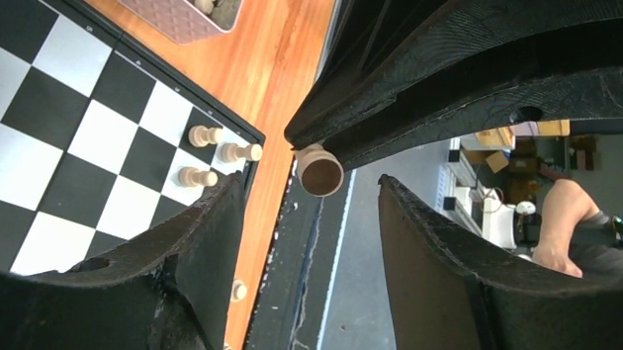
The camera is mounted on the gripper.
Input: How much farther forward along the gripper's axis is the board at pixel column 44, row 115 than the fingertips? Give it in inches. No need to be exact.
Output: 3 inches
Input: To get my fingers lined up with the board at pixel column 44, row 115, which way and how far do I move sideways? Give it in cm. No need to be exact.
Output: left: 15 centimeters
